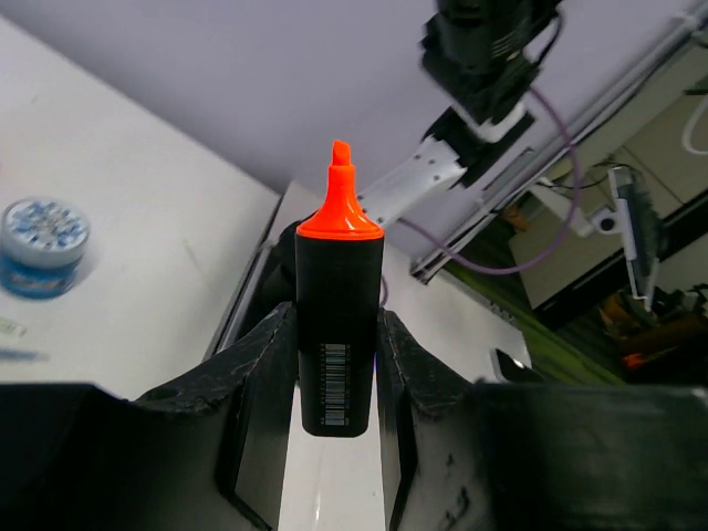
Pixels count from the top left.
**depth of the point at (251, 102)
Use inches. Tell me briefly.**
Depth: 27.1 inches.

**Looking at this photo, what's the depth of the point at (685, 304) (inches)? Tell me briefly.**
134.8 inches, roughly.

**Looking at this photo, would you say the point at (186, 117) is nearer to the camera than the point at (8, 336)? Yes or no?**
no

**Estimate depth: the point at (35, 433). Use inches. Tell me briefly.**
Depth: 1.3 inches.

**In this picture, how far from the camera is the point at (575, 84) (inches)? Answer in a sentence.**
Its depth is about 24.2 inches.

**If I'm looking through this camera, how far away is the point at (202, 166) (inches)? Tell me briefly.**
26.2 inches, roughly.

